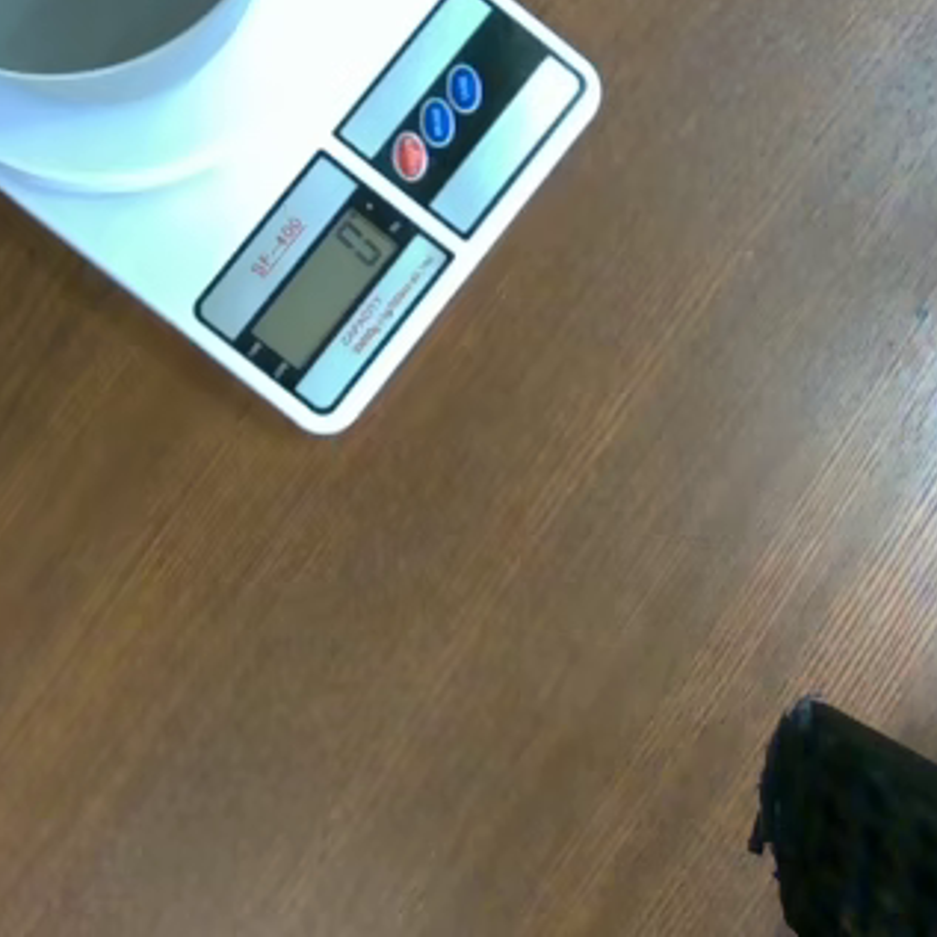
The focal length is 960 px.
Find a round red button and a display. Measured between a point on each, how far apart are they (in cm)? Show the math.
Round red button: at (406, 155), depth: about 31.2 cm
Display: at (341, 270), depth: about 31.0 cm
Gap across the image: about 4.3 cm
Depth gap = 31.2 - 31.0 = 0.2 cm
Distance = sqrt(gap across the image^2 + depth gap^2) = sqrt(4.3^2 + 0.2^2) = 4.3 cm
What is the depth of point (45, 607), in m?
0.321
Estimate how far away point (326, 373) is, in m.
0.308
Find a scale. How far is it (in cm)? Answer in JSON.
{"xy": [294, 193], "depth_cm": 31.0}
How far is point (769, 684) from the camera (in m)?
0.307
